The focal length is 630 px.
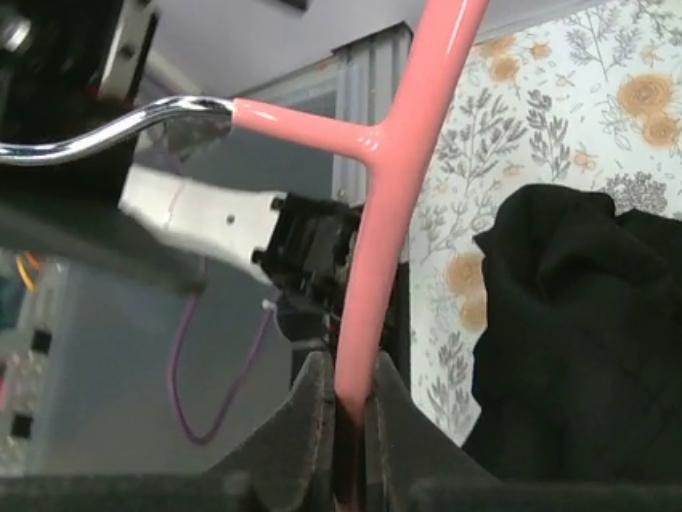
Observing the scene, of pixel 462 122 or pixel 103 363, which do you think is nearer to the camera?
pixel 462 122

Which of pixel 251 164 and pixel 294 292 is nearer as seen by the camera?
pixel 294 292

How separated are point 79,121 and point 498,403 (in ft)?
0.945

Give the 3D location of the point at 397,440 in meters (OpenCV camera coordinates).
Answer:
(0.008, 0.027, 0.089)

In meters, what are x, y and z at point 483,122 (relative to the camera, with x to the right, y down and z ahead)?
(0.141, -0.131, 0.623)

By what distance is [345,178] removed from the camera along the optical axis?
683mm

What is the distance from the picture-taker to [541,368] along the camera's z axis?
0.334m

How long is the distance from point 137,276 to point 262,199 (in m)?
0.311

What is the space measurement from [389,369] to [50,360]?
792 millimetres

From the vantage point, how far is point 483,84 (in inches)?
25.29

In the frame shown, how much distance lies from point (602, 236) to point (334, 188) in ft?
1.235

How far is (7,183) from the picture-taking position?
218 mm

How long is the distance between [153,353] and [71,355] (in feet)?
0.472

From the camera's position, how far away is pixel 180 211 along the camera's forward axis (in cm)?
51.6

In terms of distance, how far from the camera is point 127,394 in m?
0.719

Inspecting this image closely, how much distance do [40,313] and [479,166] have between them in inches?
24.20

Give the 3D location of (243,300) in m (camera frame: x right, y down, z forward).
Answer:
(-0.106, 0.049, 0.686)

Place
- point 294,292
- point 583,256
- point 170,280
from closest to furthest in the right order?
1. point 170,280
2. point 583,256
3. point 294,292

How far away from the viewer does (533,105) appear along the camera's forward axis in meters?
0.603

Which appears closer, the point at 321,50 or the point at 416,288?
the point at 416,288

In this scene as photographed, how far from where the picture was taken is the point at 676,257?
46.8 cm

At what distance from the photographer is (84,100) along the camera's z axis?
0.774 ft

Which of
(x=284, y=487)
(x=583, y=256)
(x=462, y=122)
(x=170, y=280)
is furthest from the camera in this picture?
(x=462, y=122)
